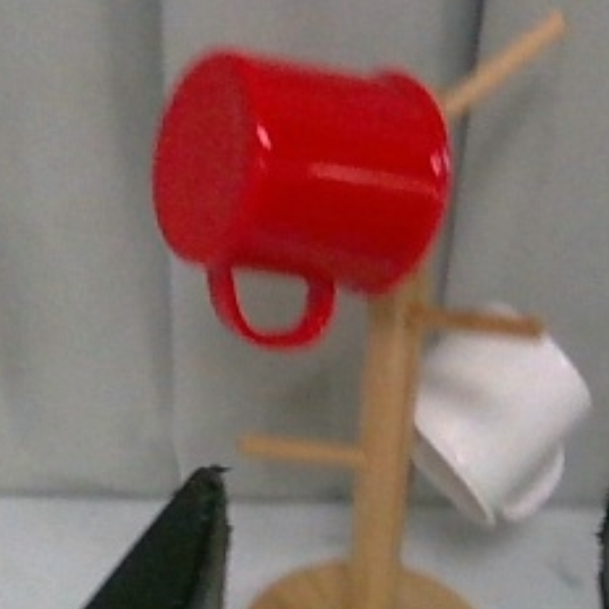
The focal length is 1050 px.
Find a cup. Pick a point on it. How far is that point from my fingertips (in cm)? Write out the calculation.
Where the fingertips would meet: pixel (391, 478), depth ≈ 10.2 cm
Cup: pixel (308, 174), depth ≈ 30.0 cm
Forward = object depth − fingertip depth = 30.0 − 10.2 = 19.8 cm
Right of the fingertips ≈ -0.6 cm
Down from the fingertips ≈ -4.5 cm
Distance = √(forward² + right² + down²) = √(19.8² + (-0.6)² + (-4.5)²) = 20.3 cm
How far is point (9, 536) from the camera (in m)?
0.552
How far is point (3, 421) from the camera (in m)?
0.530
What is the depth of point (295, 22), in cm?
39.5
